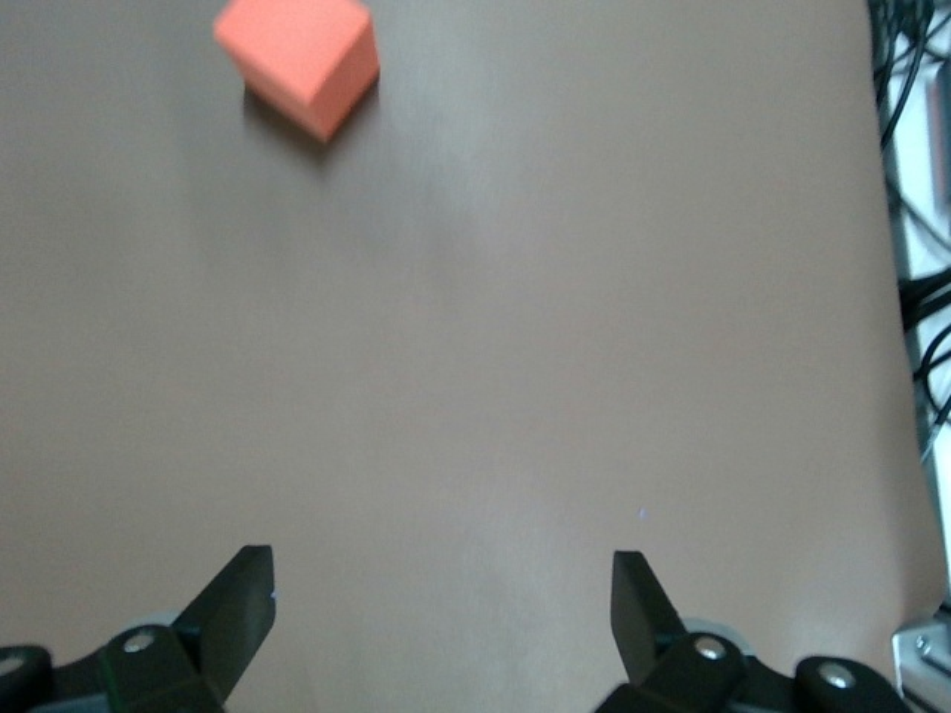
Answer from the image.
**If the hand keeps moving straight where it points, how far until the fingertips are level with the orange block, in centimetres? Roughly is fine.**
Around 16 centimeters.

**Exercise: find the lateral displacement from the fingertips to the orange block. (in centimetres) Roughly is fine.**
Left 8 centimeters.

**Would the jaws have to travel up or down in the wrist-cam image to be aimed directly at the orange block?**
Up.

